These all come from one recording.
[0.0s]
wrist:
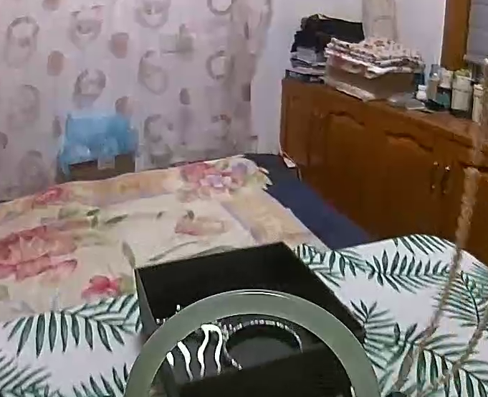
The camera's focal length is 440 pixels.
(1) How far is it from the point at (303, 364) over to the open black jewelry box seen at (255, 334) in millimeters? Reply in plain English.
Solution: Around 91 mm.
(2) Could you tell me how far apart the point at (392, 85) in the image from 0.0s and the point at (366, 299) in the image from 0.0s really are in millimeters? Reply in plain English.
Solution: Somewhere around 1576 mm.
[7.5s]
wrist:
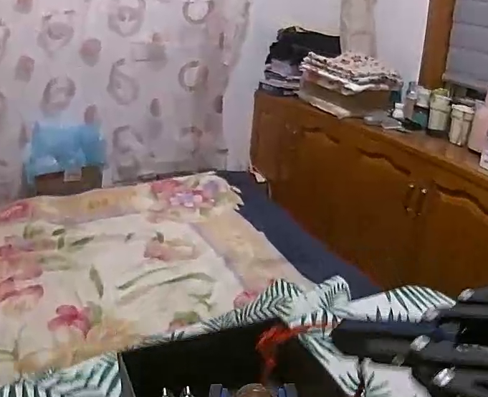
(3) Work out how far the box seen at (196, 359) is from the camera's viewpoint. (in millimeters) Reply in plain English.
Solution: It's roughly 300 mm from the lens.
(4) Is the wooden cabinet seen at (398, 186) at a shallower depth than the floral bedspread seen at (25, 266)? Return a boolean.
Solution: False
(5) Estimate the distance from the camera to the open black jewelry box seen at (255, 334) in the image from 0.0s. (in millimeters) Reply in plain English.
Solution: I'd estimate 341 mm.
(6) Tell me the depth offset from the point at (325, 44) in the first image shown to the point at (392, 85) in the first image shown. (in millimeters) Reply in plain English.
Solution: About -295 mm.
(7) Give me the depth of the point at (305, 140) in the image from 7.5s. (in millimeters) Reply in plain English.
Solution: About 2002 mm from the camera.
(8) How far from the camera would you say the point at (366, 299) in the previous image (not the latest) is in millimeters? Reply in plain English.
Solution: It's about 394 mm away.
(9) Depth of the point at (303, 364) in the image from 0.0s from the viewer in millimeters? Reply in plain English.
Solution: That's 254 mm.
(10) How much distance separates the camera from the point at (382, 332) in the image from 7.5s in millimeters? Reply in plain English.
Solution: The point at (382, 332) in the image from 7.5s sits about 192 mm away.
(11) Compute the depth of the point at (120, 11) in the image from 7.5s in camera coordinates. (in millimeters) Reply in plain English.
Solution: The depth is 1847 mm.
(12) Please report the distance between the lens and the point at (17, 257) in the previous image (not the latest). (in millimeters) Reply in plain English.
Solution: Close to 1012 mm.
